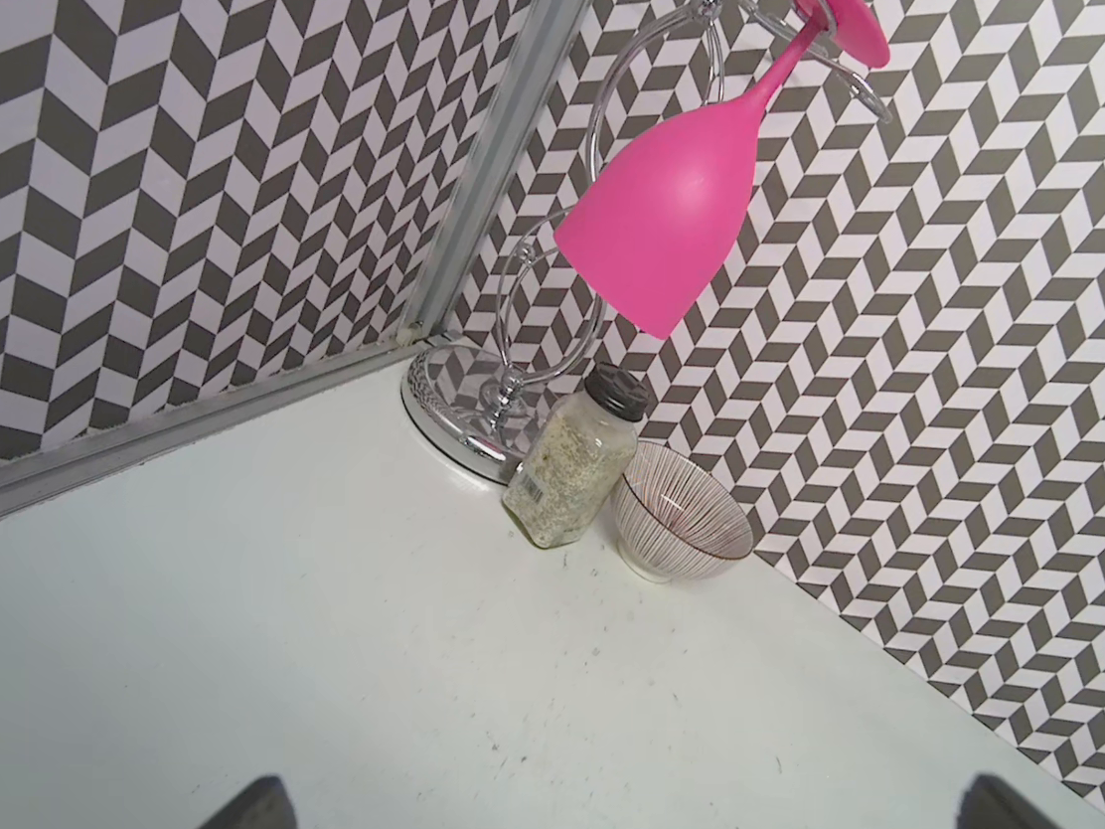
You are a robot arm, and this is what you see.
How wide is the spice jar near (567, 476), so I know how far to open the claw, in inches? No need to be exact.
Approximately 2 inches.

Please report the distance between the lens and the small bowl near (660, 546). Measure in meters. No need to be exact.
Maybe 0.45 meters.

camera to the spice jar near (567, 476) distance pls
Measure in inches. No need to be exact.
Roughly 16 inches.

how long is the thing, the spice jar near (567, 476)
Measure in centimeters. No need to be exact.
12 centimeters or so.

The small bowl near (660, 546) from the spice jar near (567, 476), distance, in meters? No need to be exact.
Just about 0.08 meters.

